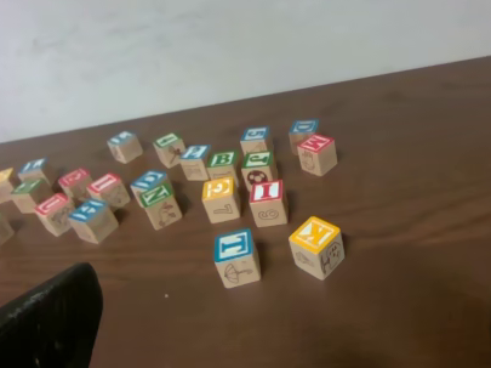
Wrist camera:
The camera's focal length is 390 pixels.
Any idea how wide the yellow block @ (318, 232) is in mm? 28 mm.
